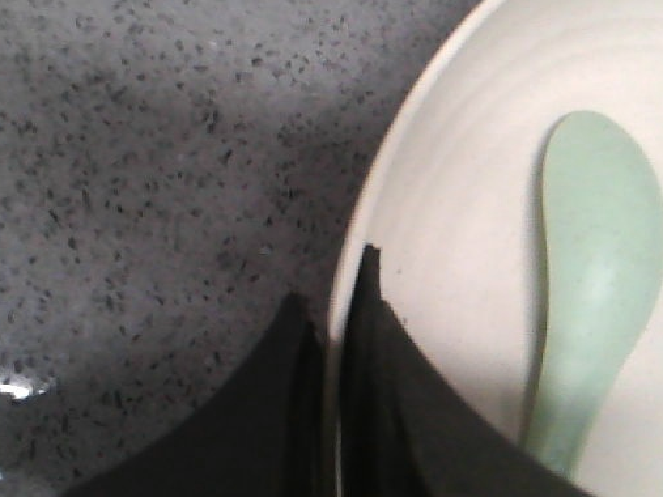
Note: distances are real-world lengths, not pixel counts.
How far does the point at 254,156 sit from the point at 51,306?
0.198ft

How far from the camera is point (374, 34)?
177 mm

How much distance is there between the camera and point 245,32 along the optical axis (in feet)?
0.555

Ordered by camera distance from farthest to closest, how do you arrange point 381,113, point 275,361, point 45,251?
point 381,113 → point 45,251 → point 275,361

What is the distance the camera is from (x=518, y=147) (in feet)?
0.583

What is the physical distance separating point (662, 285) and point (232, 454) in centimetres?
16.6

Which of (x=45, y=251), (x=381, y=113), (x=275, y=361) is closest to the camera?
(x=275, y=361)

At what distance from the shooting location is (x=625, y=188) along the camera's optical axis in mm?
185

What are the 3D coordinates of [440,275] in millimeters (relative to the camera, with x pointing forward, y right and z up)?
(168, 28, -7)

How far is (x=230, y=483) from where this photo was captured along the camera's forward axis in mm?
64

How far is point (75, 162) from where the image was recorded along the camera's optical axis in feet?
0.518

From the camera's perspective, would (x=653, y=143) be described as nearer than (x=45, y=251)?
No

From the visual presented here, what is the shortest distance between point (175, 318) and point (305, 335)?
0.207 feet

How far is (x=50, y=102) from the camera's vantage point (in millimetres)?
158

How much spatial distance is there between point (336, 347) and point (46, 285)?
0.079m

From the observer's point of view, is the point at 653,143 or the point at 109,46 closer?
the point at 109,46

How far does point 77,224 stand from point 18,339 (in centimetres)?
2.9

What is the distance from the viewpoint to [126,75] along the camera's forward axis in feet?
0.531

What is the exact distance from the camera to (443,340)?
16.8 cm

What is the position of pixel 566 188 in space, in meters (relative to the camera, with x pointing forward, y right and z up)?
(0.182, 0.067, 0.017)

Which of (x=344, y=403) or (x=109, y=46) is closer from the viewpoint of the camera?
(x=344, y=403)

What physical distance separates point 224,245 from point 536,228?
0.088m

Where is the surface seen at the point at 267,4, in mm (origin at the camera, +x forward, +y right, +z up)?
(171, -17, 66)
